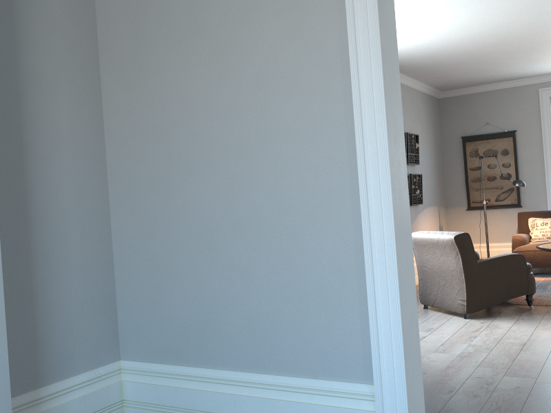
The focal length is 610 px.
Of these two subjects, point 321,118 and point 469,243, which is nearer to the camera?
point 321,118

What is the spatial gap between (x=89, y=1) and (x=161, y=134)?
904mm

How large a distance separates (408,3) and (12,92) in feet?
11.0

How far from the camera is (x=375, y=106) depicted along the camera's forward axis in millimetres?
2618

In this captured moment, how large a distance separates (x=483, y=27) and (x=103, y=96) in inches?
161

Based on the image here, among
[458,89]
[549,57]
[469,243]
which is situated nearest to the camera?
[469,243]

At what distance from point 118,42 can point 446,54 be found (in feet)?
15.4

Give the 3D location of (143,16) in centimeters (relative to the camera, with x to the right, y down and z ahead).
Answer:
(-71, -103, 326)

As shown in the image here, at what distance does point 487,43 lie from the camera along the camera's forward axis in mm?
6653

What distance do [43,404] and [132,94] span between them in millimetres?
1664

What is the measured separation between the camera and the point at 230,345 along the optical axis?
120 inches

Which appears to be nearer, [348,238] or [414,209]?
[348,238]

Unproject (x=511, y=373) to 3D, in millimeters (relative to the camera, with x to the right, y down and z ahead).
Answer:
(1484, 1051, 3923)

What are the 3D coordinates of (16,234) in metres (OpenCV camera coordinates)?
(-1.25, 0.13, 2.90)

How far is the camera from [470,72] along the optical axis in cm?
824

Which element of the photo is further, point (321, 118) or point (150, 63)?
point (150, 63)

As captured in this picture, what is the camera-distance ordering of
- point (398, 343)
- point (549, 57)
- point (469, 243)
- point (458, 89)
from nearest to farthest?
point (398, 343) → point (469, 243) → point (549, 57) → point (458, 89)

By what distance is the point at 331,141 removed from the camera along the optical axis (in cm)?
274

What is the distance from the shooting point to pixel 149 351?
3.33 metres

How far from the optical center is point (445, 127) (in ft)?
31.7

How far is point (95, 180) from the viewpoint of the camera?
3.36m

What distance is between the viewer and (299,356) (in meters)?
2.87

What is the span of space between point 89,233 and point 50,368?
73 cm
